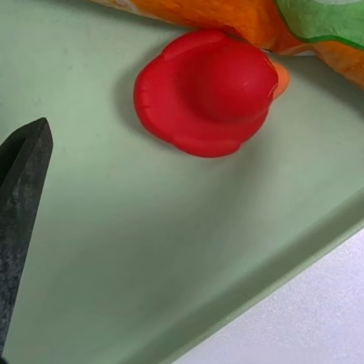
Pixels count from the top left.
Width of the red toy near (200, 96) greater than 0.1 metres?
=> no
